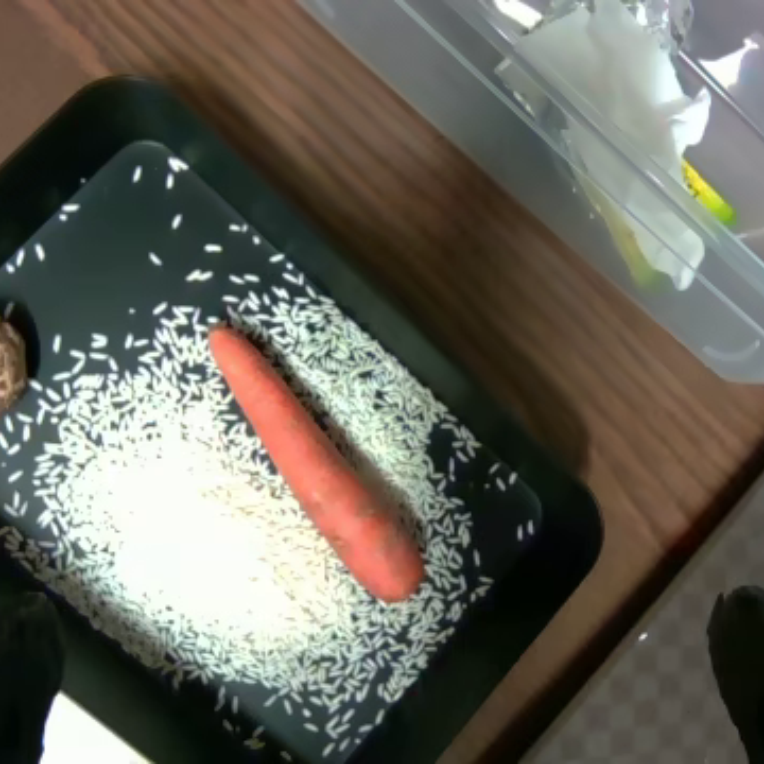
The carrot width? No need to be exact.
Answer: 23 millimeters
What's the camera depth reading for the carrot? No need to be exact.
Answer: 277 millimeters
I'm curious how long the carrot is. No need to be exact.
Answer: 136 millimeters
